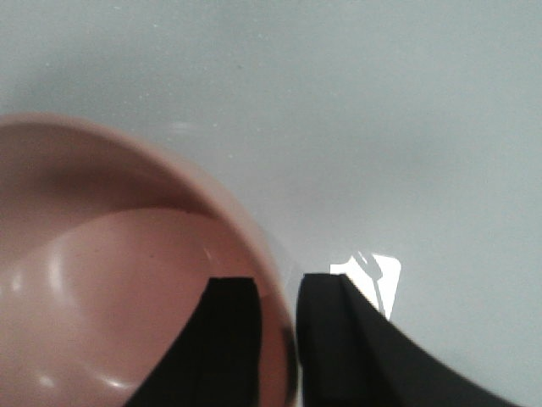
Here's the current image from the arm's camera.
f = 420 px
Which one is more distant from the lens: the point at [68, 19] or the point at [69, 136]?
the point at [68, 19]
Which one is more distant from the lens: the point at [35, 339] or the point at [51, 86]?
the point at [51, 86]
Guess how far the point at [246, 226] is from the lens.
6.6 inches
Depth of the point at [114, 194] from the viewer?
6.1 inches
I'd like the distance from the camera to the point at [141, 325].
6.3 inches
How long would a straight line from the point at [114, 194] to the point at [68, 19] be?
3.1 inches
